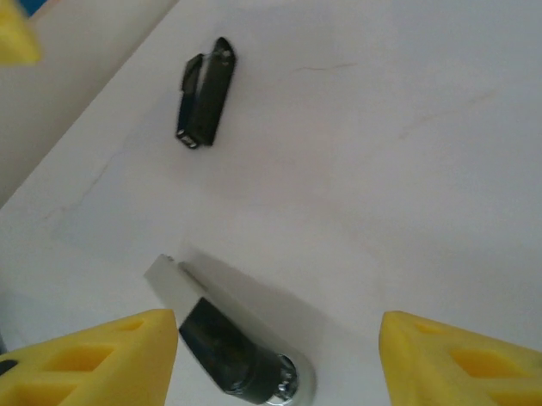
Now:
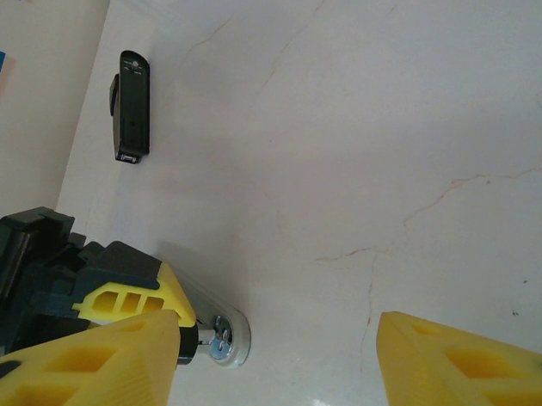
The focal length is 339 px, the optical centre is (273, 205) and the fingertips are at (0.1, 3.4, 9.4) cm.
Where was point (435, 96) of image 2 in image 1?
out of view
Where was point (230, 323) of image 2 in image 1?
[295, 367]
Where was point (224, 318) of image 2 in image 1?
[288, 358]
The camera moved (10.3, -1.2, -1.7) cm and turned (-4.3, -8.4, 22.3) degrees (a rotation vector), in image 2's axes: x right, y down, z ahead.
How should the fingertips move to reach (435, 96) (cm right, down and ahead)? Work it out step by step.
Match in image 1: out of view, so can't triangulate
Estimated depth ≈ 16.3 cm
Right of the camera = (x - centre x) × depth / focal length = (435 - 273) × 16.3 / 339 = 7.8 cm
Down from the camera = (y - centre y) × depth / focal length = (96 - 205) × 16.3 / 339 = -5.2 cm
Offset = (right, down, depth) - fingertips = (7.8, -5.2, 16.3) - (0.1, 3.4, 9.4) = (7.7, -8.6, 6.9) cm
Between the fingers? no
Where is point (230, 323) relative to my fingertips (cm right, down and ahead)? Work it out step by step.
Match in image 1: (295, 367)
Lens distortion: small
With the camera's turn undone = (295, 367) rotated by (4.3, 8.4, -22.3) degrees = (399, 312)
Shift in x = 399 - 230 = 169 px
Pixels from centre = 399 - 273 = 126 px
Depth = (focal length × move right - pixels from centre × move ahead) / shift = (339 × 10.3 - 126 × (-1.7)) / 169 = (3491.7 - (-214.2)) / 169 = 3705.9 / 169 = 21.9 cm
Right of the camera = (x - centre x) × depth / focal length = (230 - 273) × 21.9 / 339 = -2.8 cm
Down from the camera = (y - centre y) × depth / focal length = (323 - 205) × 21.9 / 339 = 7.6 cm
Offset = (right, down, depth) - fingertips = (-2.8, 7.6, 21.9) - (0.1, 3.4, 9.4) = (-2.9, 4.2, 12.5) cm
Between the fingers? no
